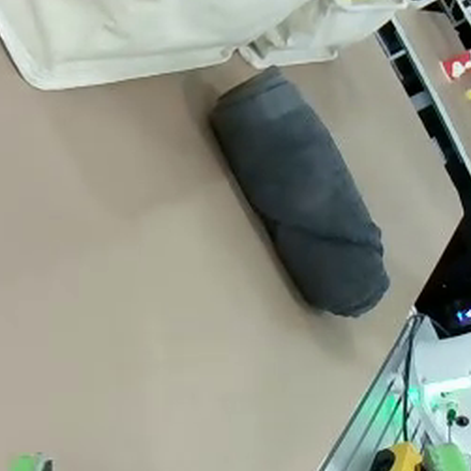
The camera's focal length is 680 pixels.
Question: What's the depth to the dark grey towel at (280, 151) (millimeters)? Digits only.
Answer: 513

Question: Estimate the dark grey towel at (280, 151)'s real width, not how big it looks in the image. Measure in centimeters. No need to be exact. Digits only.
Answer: 8

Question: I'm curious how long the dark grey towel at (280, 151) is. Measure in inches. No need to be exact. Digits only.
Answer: 8

